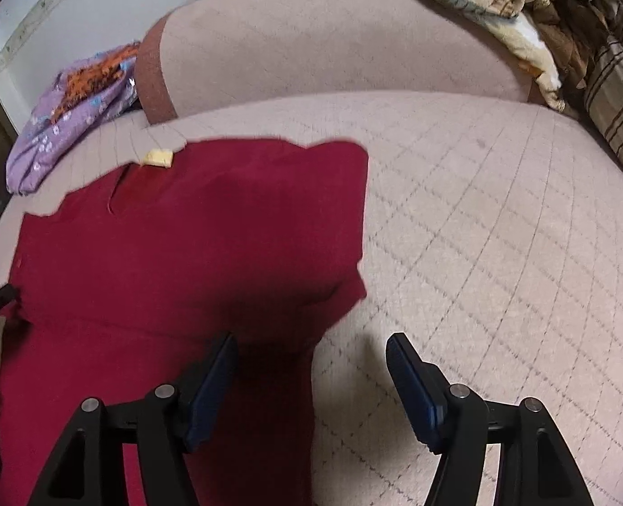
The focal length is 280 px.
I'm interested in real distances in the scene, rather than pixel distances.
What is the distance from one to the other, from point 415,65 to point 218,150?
310 mm

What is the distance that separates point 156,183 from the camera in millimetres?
252

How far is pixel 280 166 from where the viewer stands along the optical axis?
18.5 centimetres

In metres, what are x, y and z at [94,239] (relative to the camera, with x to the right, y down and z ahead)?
(-0.191, -0.014, 0.189)

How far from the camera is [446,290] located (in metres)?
0.15

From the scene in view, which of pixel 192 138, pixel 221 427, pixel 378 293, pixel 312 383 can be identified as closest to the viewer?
pixel 221 427

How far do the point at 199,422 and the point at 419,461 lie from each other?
0.358 ft

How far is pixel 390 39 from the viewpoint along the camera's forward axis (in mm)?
299

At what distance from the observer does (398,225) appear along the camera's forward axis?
0.19 meters

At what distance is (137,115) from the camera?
16.82 inches

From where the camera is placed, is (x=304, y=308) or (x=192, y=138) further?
(x=192, y=138)

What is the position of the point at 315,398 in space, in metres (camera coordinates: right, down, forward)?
(0.003, 0.076, 0.131)

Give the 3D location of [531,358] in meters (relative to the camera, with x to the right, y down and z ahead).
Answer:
(0.134, 0.062, 0.119)

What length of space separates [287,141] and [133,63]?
1.534 ft

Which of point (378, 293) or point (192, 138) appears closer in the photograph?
point (378, 293)

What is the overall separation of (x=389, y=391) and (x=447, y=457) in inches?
3.31

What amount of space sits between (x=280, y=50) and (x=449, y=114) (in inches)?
9.97

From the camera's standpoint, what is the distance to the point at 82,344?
0.14 m

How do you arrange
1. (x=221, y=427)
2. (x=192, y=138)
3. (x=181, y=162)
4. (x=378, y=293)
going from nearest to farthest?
(x=221, y=427) → (x=378, y=293) → (x=181, y=162) → (x=192, y=138)

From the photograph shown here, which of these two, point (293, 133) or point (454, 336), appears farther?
point (293, 133)

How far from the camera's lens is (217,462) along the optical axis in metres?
0.10

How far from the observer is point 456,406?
6.5cm

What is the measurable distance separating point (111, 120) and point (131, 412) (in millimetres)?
604
